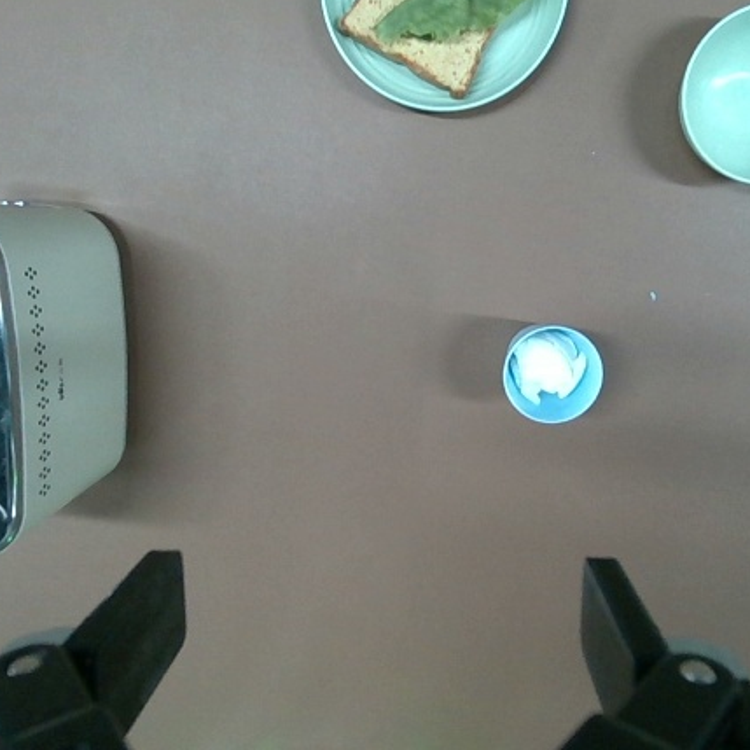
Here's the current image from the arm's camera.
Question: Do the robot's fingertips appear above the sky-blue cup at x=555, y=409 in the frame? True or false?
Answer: False.

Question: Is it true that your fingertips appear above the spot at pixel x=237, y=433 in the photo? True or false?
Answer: False.

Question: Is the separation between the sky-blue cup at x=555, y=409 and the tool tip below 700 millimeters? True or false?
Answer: True.

